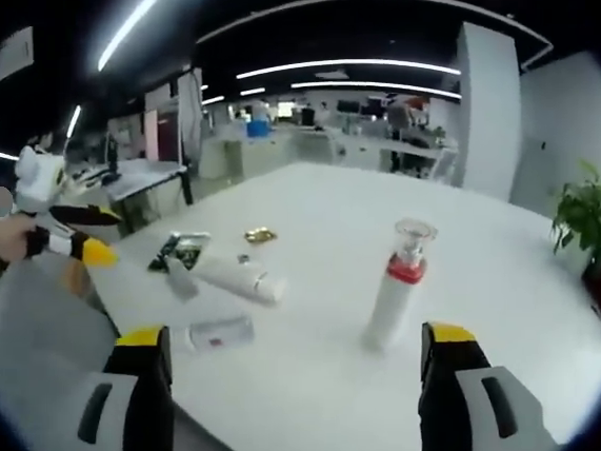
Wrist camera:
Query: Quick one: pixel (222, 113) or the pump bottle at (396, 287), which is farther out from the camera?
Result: Pixel (222, 113)
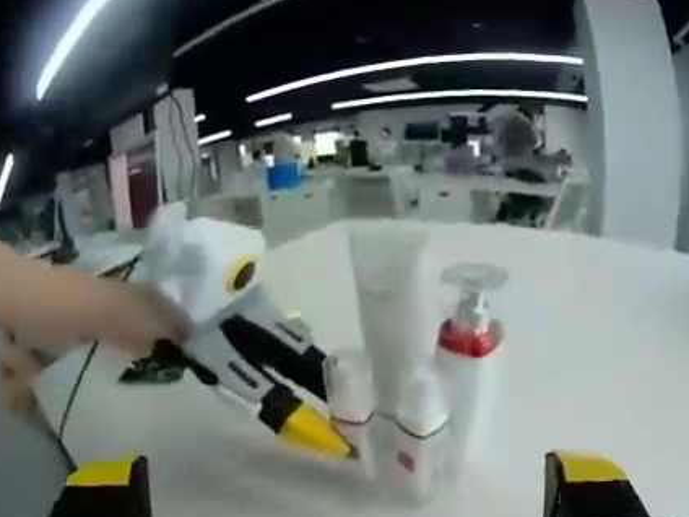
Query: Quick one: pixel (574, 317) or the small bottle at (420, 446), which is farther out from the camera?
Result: Pixel (574, 317)
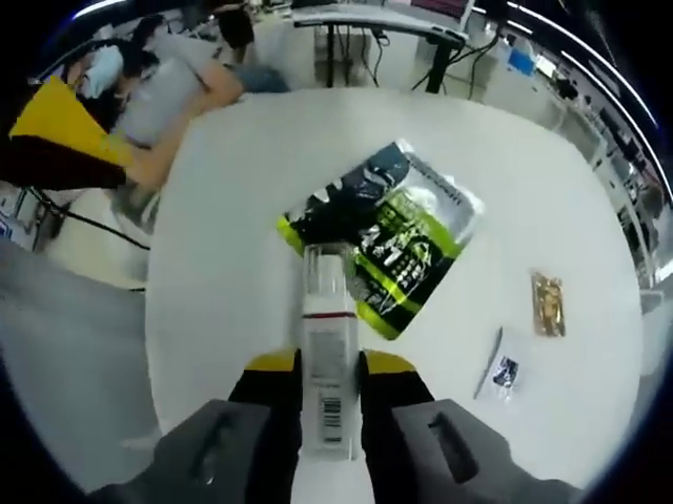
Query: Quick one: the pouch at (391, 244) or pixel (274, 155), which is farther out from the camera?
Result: Pixel (274, 155)
